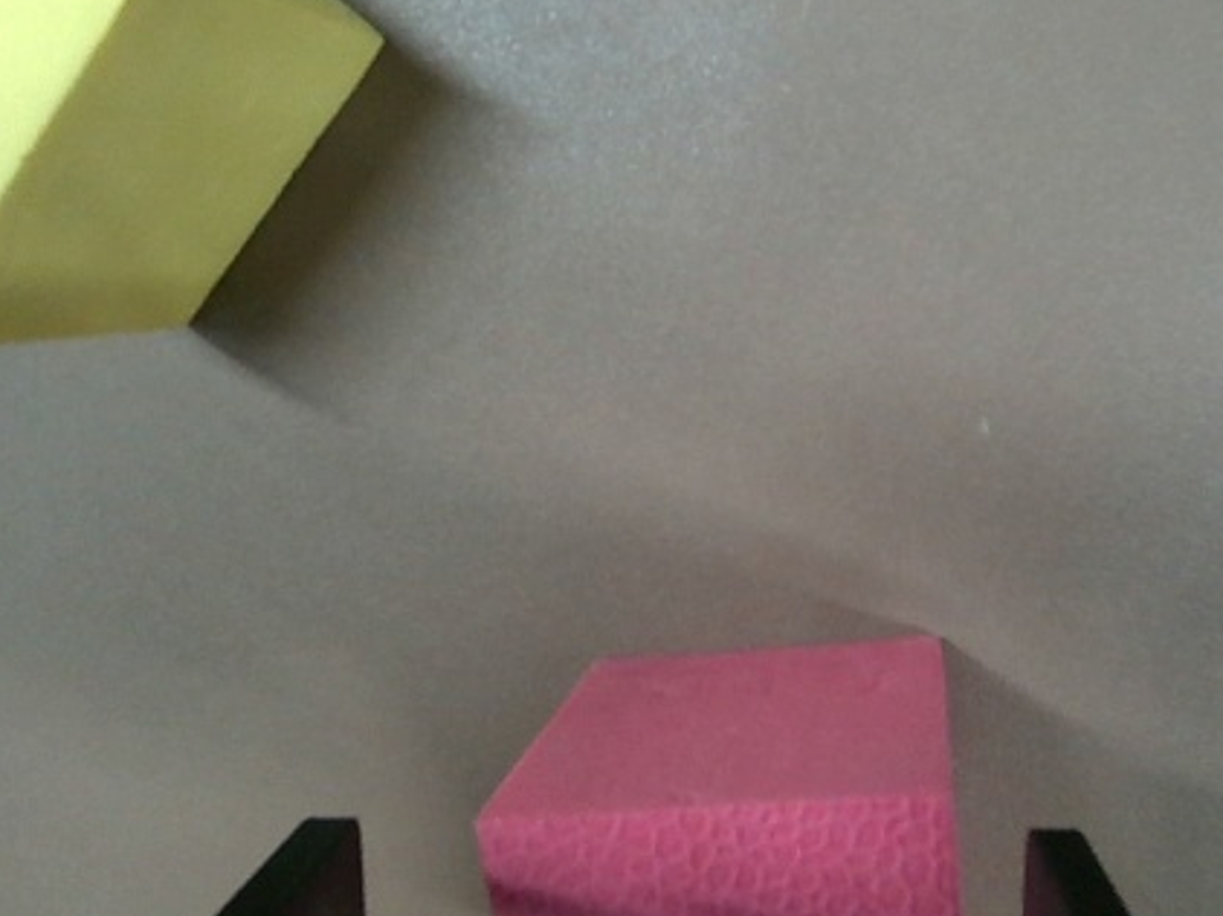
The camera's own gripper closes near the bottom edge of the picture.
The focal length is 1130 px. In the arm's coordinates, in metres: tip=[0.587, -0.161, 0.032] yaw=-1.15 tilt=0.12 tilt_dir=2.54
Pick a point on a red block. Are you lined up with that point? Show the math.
Red block: at (731, 900)
Spot straight below the gripper: (695, 886)
Offset right in the image ≈ 0.010 m
Offset up in the image ≈ 0.012 m
Image right, in the arm's axes = (cos(yaw), sin(yaw)) = (cos(-1.15), sin(-1.15)) = (0.408, -0.913)
Image up, in the arm's axes = (-sin(yaw), cos(yaw)) = (0.913, 0.408)
Move = offset right × image right + offset up × image up = 0.010 × (0.408, -0.913) + 0.012 × (0.913, 0.408) = (0.015, -0.004) m
New position = tip + move = (0.587, -0.161) + (0.015, -0.004) = (0.602, -0.165) m
Length of the move = √(0.015² + (-0.004)²) = 0.016 m
Lined up (within 0.02 m)? 0.016 < 0.02, so yes
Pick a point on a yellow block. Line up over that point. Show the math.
Yellow block: at (36, 47)
Spot straight below the gripper: (695, 886)
Offset right in the image ≈ -0.072 m
Offset up in the image ≈ 0.116 m
Image right, in the arm's axes = (cos(yaw), sin(yaw)) = (cos(-1.15), sin(-1.15)) = (0.408, -0.913)
Image up, in the arm's axes = (-sin(yaw), cos(yaw)) = (0.913, 0.408)
Move = offset right × image right + offset up × image up = -0.072 × (0.408, -0.913) + 0.116 × (0.913, 0.408) = (0.077, 0.113) m
New position = tip + move = (0.587, -0.161) + (0.077, 0.113) = (0.664, -0.048) m
Length of the move = √(0.077² + 0.113²) = 0.137 m
Lined up before moving (within 0.02 m)? 0.137 ≥ 0.02, so no
